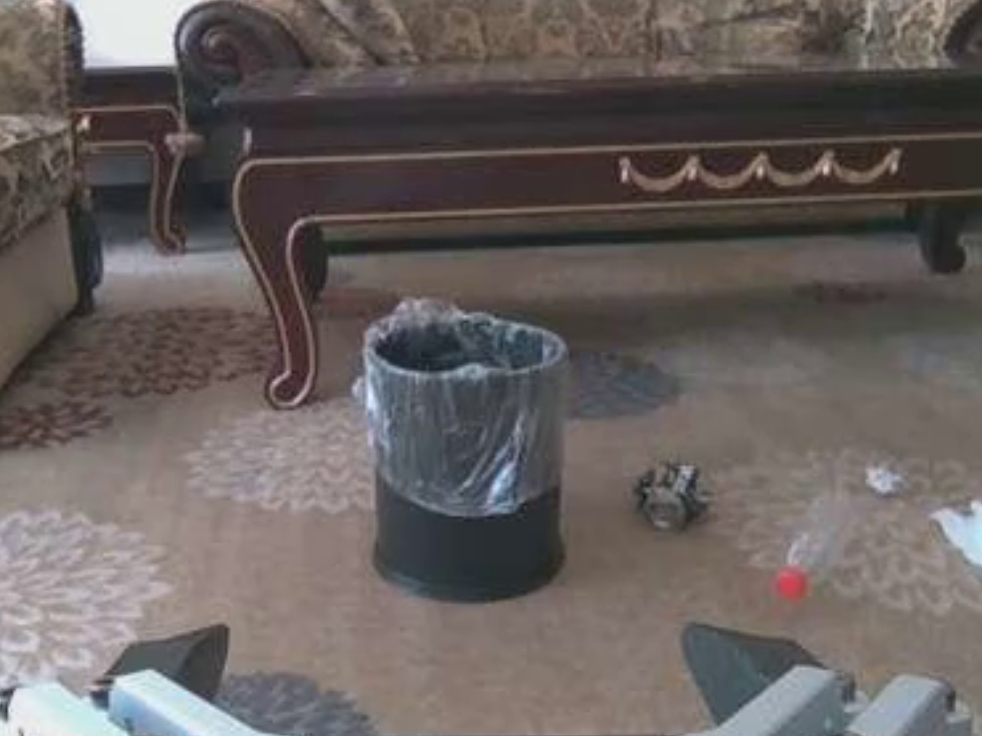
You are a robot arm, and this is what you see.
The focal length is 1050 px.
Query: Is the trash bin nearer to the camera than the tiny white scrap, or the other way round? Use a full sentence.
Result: Checking the tiny white scrap against the trash bin, the one with less depth is the trash bin.
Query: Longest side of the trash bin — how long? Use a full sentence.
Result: Measured end to end, the trash bin is approximately 0.34 meters.
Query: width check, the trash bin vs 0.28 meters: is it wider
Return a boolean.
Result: False
